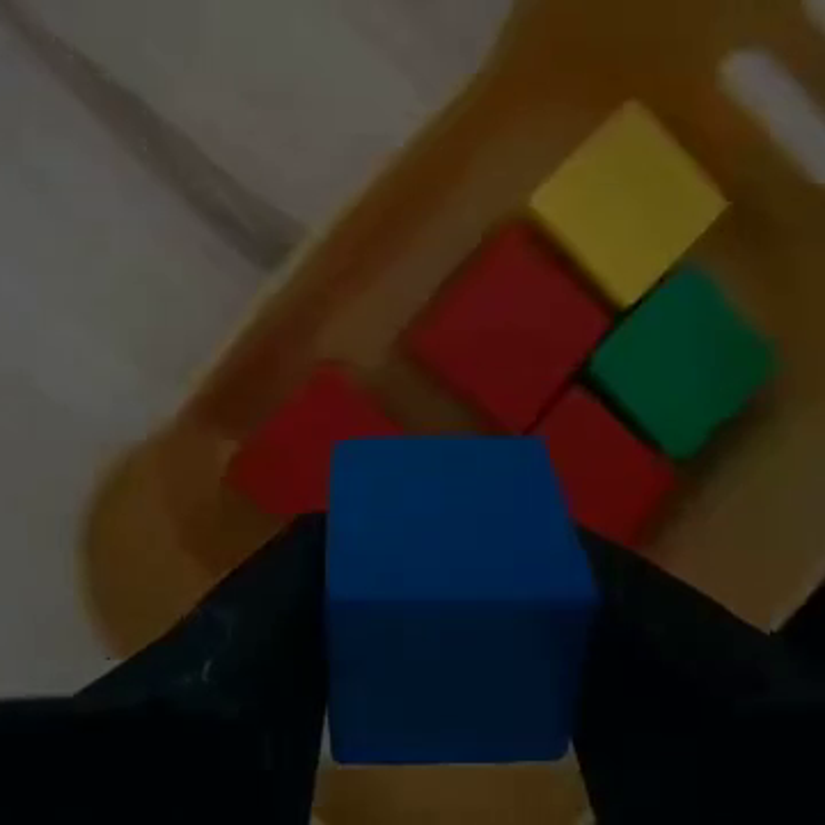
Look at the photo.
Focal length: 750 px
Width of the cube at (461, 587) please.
Maybe 3.0 centimetres.
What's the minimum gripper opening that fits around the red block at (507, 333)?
Best guess: 3.1 centimetres.
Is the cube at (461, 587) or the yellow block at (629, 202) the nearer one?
That would be the cube.
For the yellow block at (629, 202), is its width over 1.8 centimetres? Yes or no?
Yes.
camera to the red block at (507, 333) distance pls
14.9 centimetres from the camera.
